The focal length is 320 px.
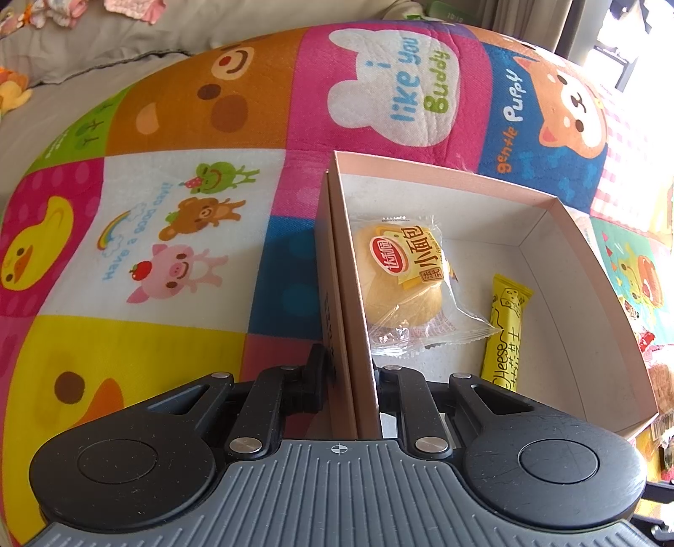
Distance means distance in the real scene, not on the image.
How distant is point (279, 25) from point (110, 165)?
675mm

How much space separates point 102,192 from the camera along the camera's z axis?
0.833 feet

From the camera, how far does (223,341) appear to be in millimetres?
166

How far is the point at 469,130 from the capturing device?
0.279 metres

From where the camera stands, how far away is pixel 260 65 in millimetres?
245

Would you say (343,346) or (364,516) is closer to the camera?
(364,516)

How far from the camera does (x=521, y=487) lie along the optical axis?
0.043m

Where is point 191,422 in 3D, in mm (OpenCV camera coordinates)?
(-36, 35, 65)

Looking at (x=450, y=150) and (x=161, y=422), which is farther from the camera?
(x=450, y=150)

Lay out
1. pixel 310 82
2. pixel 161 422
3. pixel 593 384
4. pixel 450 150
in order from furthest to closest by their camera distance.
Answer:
pixel 450 150, pixel 310 82, pixel 593 384, pixel 161 422

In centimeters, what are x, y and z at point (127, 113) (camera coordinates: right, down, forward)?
(-22.2, -17.4, 24.2)

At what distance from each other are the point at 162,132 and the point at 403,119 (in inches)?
9.31

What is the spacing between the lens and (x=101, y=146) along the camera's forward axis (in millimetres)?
244

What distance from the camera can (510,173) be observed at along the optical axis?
0.990 feet

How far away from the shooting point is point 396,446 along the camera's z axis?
61 mm

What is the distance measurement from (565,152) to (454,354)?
0.304m

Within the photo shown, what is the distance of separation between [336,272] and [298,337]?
0.187 feet

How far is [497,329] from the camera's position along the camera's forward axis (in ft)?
0.603

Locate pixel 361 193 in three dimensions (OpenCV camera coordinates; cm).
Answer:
(1.5, -5.6, 20.2)

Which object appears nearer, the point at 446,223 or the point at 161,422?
the point at 161,422

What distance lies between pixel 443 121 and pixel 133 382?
334 millimetres

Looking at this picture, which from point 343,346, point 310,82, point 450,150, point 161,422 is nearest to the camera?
point 161,422

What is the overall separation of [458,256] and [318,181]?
5.13 inches
